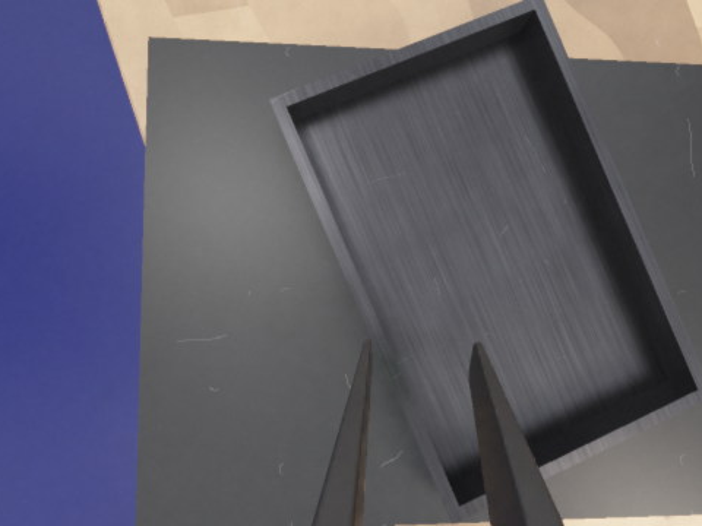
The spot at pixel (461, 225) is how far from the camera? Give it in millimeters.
232 mm.
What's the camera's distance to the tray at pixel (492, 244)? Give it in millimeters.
232 mm.
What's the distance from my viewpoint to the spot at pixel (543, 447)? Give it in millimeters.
222 mm.
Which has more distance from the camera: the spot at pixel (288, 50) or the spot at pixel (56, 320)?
The spot at pixel (56, 320).
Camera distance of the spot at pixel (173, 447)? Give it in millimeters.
236 mm.
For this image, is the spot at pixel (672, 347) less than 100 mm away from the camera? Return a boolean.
False
